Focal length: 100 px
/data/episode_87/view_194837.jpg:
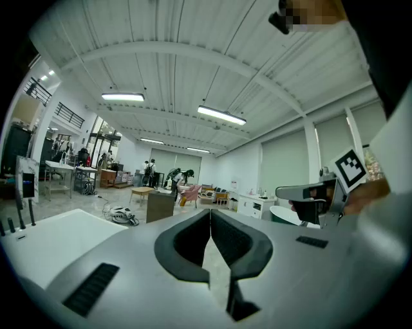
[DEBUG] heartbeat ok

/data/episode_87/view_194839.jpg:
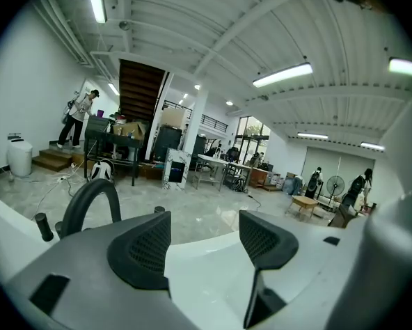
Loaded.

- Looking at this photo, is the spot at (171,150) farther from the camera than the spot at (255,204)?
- no
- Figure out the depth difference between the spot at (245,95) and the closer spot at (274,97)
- around 0.6 metres
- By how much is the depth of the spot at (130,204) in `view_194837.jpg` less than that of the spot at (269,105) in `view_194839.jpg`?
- 0.5 metres
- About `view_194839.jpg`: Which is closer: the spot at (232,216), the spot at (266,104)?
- the spot at (232,216)
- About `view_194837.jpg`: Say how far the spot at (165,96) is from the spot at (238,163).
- around 3.6 metres
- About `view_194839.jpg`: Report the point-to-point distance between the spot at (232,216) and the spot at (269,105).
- around 3.5 metres
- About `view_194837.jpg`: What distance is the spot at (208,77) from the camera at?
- around 1.4 metres
